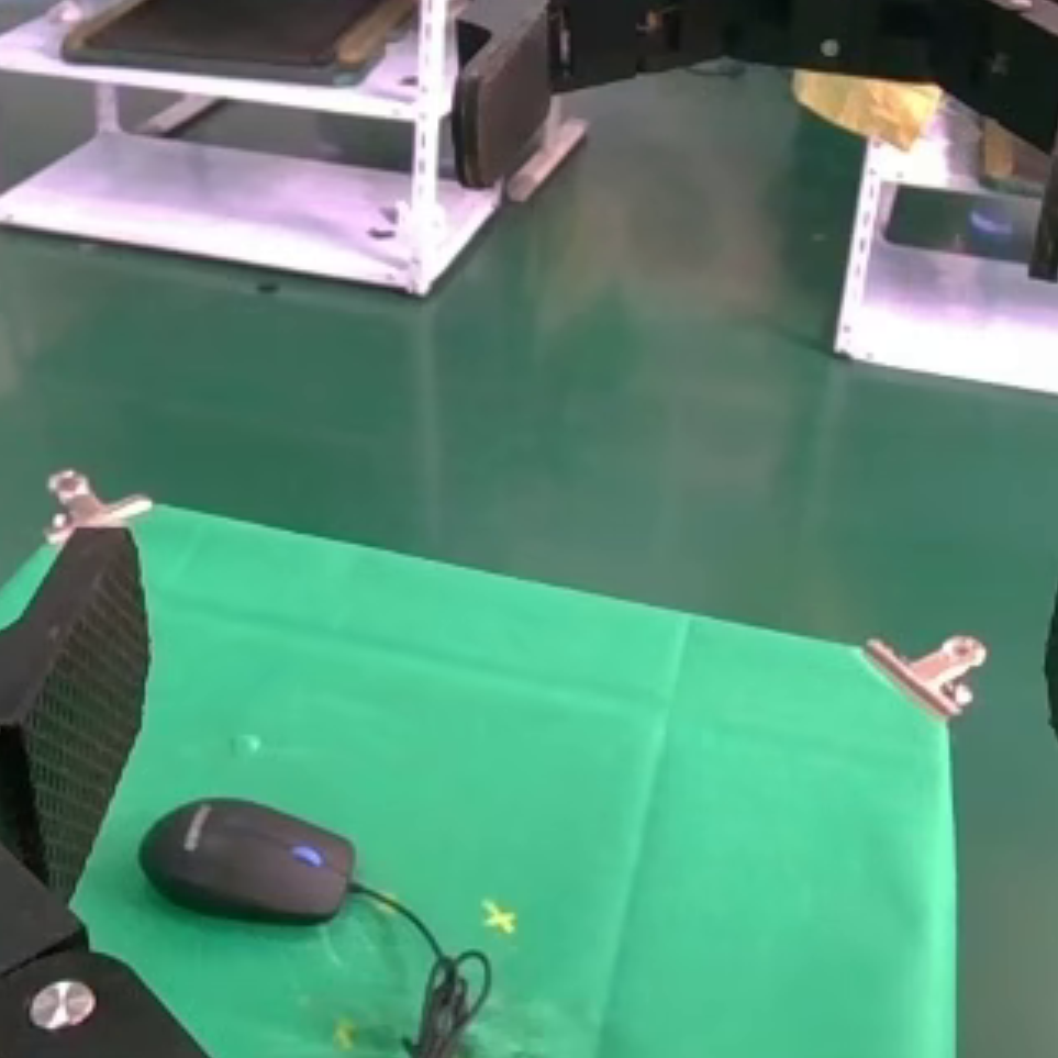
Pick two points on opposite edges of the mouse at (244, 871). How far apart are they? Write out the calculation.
Actual size ≈ 5.6 cm
Edge pixels: (233, 916), (261, 804)
Apparent size = √((261 - 233)² + (916 - 804)²) = 115 px
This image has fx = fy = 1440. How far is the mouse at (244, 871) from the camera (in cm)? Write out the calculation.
Depth = focal length × actual size / apparent size = 1440 × 5.6 / 115 = 70.1 cm
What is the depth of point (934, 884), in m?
0.758
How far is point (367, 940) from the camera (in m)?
0.706
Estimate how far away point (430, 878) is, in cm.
74.1
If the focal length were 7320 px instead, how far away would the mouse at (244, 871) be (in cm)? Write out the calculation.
Depth = focal length × actual size / apparent size = 7320 × 5.6 / 115 = 356.5 cm
